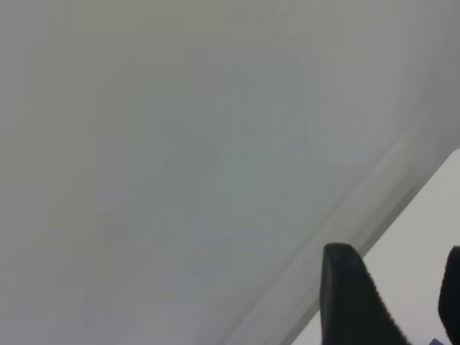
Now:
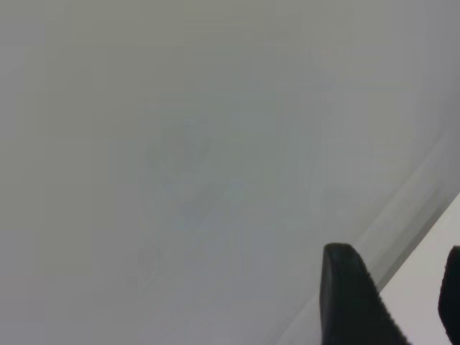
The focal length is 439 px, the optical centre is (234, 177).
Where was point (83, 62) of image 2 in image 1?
out of view
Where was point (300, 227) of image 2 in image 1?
[275, 200]
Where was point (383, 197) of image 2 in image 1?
[361, 170]
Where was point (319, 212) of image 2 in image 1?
[295, 184]
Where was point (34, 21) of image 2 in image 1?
out of view
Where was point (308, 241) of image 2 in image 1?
[282, 215]
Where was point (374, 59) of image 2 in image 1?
[362, 19]
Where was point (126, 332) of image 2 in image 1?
[79, 309]
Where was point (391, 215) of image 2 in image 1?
[368, 190]
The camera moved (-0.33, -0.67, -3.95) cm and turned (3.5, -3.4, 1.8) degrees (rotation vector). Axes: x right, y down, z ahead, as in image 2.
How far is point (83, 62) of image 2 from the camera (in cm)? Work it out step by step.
In image 1: out of view, so can't triangulate
Depth by eye ≈ 30.9 cm
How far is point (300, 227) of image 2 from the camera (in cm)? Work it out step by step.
In image 1: (275, 200)
Lens distortion: small
Without the rotation = (275, 200) rotated by (-3.5, 3.4, -1.8) degrees = (303, 226)
Parallax in x = 303 − 300 = 3 px, too small to triangulate
Depth by eye ≈ 51.7 cm
